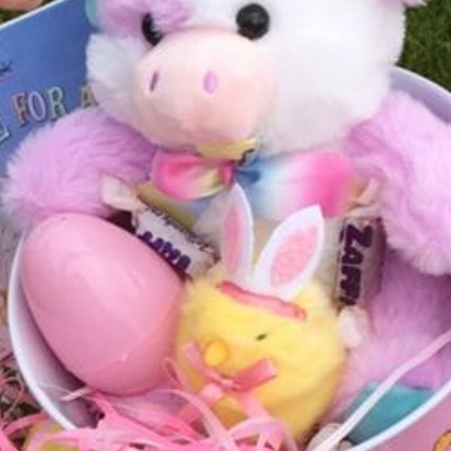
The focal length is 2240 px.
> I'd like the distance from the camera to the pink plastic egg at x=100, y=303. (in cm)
Roughly 81.9 centimeters.
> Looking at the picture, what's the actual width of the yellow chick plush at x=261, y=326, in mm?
Looks like 59 millimeters.
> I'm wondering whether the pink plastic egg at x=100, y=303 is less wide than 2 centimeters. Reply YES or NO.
NO
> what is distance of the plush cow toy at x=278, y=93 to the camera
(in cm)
Estimated at 79.5 centimeters.
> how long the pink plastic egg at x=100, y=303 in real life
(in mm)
Best guess, 74 millimeters.
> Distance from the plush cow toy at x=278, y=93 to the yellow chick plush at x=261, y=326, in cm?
I'd say 8.3 centimeters.
